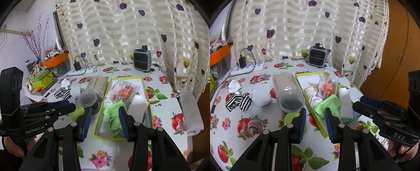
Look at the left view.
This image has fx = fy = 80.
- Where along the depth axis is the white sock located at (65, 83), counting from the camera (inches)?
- 18.8 inches
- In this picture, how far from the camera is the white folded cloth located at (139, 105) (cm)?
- 18.7 centimetres
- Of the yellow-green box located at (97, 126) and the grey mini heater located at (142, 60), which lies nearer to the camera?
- The yellow-green box
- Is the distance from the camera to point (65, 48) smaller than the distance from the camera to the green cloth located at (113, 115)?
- Nope
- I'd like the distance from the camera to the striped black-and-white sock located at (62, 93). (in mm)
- 404 millimetres
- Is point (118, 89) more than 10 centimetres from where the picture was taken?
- Yep
